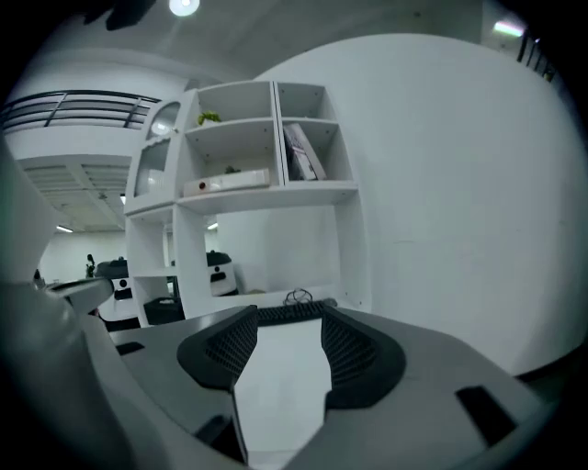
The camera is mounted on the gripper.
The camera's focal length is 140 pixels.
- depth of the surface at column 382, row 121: 54.2 cm
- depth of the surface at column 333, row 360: 7.3 cm
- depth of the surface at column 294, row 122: 46.2 cm
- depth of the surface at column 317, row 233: 85.0 cm
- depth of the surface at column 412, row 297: 51.0 cm
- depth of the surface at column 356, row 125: 64.1 cm
